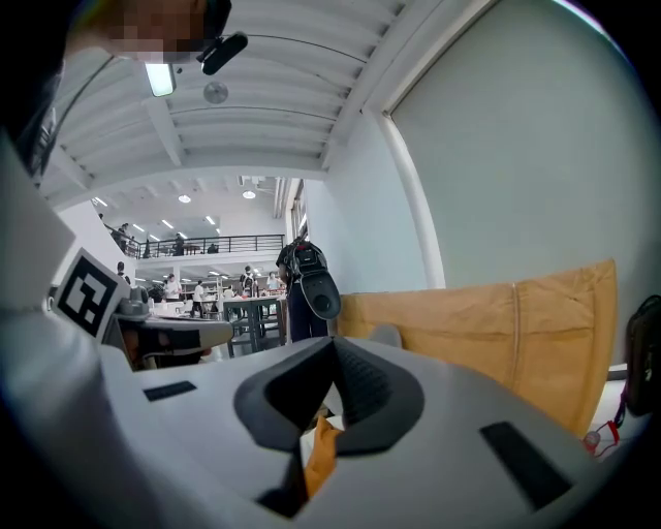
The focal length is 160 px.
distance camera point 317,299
About 135.0 centimetres.

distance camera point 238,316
About 220.8 centimetres.

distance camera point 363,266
About 139.1 centimetres.

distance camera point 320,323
About 141.5 centimetres.

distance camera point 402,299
About 92.1 centimetres.

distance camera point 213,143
About 133.2 centimetres.

